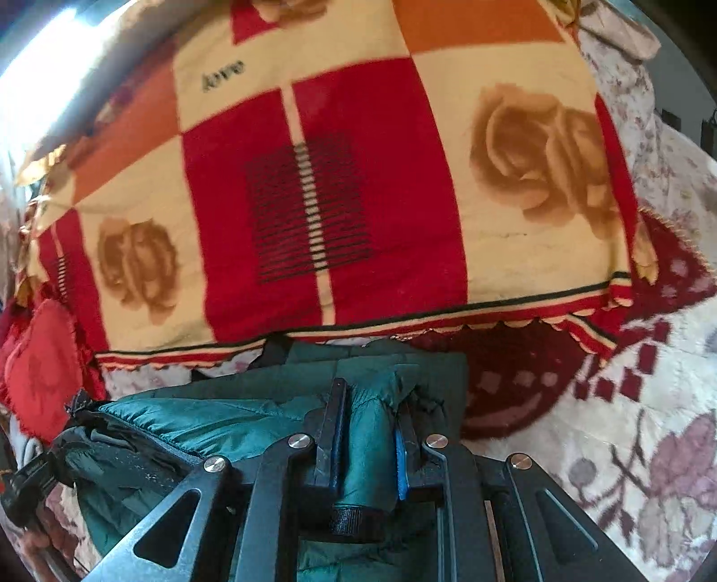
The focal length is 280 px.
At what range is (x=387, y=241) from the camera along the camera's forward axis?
245mm

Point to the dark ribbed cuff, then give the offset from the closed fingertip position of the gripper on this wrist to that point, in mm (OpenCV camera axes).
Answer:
[356,519], offset (-2, 24, -63)

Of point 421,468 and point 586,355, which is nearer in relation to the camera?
point 421,468

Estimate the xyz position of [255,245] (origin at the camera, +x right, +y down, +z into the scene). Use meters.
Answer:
(-0.107, -0.073, 0.259)

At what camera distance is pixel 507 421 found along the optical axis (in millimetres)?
196

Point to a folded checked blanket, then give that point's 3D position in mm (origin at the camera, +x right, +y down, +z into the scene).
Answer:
(359, 179), at (-2, -127, 233)

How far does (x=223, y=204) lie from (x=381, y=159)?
168 millimetres

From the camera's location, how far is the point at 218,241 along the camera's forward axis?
0.262 m

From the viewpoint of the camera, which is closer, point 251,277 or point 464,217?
point 464,217

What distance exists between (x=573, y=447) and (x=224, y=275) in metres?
0.370

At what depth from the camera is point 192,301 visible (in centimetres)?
28.0

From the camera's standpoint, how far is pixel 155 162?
224mm

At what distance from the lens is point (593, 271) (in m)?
0.196

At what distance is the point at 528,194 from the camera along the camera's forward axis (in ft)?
0.664

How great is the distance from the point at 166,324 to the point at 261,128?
262 mm

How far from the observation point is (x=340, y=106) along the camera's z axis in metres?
0.207

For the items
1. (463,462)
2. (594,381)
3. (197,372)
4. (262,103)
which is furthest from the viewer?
(197,372)

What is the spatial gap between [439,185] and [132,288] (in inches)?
16.29

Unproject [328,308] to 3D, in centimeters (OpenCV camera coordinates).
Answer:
(-3.2, -0.9, 27.1)
